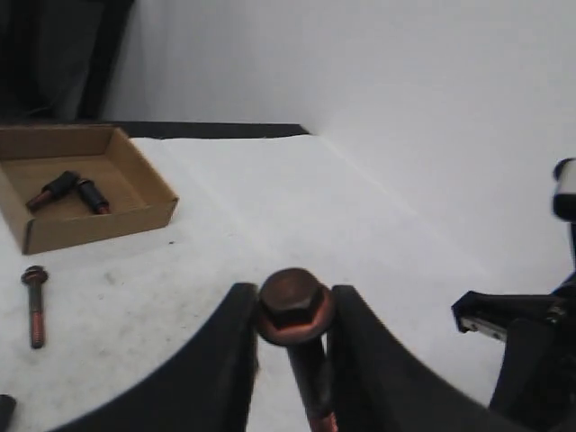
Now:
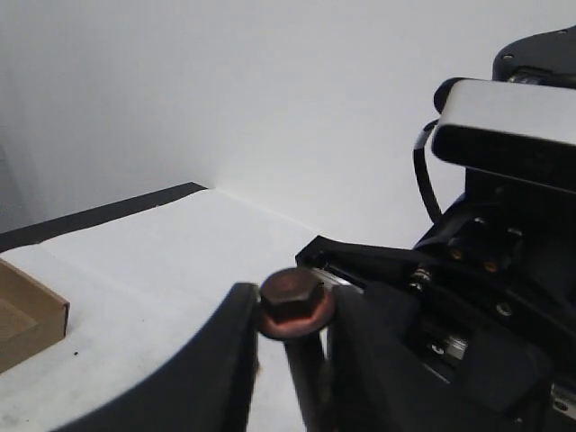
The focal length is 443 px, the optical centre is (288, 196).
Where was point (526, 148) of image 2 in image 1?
moved
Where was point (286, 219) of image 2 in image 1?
[381, 187]
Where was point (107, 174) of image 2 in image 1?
[225, 95]
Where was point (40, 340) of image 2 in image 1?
[147, 221]
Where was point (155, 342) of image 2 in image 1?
[237, 257]
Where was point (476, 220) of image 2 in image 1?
moved
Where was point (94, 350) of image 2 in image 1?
[187, 245]
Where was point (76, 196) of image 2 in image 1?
[193, 108]
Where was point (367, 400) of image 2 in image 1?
on the gripper
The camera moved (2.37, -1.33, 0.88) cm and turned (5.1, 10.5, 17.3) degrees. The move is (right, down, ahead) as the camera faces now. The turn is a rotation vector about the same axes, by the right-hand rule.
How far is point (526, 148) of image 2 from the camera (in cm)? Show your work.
Match in image 1: it moved, so can't triangulate
Estimated depth ≈ 15.1 cm
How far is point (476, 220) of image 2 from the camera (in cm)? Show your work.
Match in image 1: it moved, so can't triangulate
Estimated depth ≈ 19.1 cm
